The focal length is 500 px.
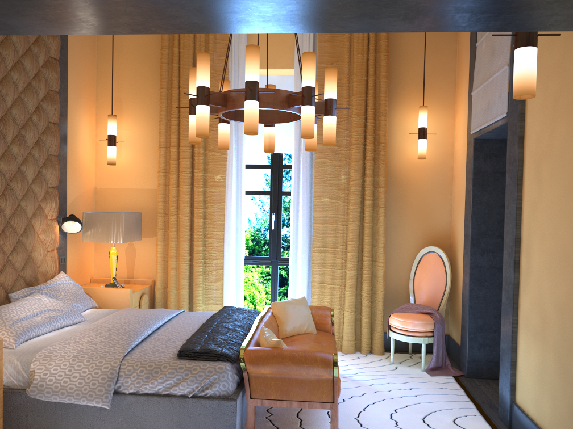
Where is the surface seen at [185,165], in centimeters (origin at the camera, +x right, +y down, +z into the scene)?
(-107, -52, 531)

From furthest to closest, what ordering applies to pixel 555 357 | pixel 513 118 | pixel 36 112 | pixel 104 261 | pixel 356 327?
pixel 104 261 > pixel 356 327 > pixel 36 112 > pixel 513 118 > pixel 555 357

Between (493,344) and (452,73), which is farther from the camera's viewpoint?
(452,73)

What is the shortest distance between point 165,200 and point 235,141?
0.98 m

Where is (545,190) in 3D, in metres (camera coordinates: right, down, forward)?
(1.58, -0.15, 3.07)

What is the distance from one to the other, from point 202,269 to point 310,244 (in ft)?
3.88

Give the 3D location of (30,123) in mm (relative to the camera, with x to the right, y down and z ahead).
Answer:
(-2148, -760, 4243)

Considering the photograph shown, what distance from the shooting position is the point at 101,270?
5.63m

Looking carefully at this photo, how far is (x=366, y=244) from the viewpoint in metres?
5.17

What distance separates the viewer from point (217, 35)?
210 inches

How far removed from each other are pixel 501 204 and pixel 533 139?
4.29ft

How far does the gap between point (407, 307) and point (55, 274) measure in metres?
3.37

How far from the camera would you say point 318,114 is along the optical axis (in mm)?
3525

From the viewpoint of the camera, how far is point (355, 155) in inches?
204

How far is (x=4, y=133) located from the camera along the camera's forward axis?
3.91m

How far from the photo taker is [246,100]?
3056 millimetres

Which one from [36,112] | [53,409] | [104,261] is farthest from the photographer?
[104,261]

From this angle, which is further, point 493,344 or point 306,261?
point 306,261

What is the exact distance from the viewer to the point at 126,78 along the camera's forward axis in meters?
5.58

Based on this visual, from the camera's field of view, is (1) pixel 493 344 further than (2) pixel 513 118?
Yes

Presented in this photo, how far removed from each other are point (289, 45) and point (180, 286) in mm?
2835

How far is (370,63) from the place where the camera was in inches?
204

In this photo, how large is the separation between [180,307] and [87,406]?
225cm
